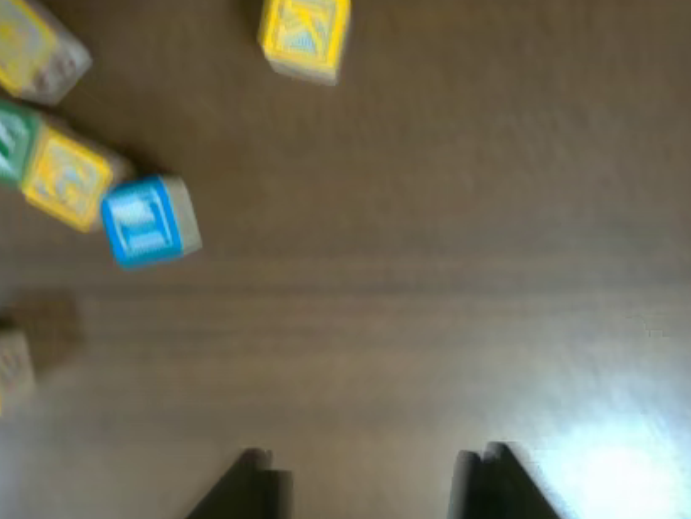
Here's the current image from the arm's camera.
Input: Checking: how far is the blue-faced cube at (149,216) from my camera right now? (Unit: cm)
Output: ~23.1 centimeters.
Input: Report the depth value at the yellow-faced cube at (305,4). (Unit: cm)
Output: ~21.3 centimeters.
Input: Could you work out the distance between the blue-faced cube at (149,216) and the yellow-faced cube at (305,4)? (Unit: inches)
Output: ~4.2 inches.
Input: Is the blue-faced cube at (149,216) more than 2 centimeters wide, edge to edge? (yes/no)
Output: Yes.
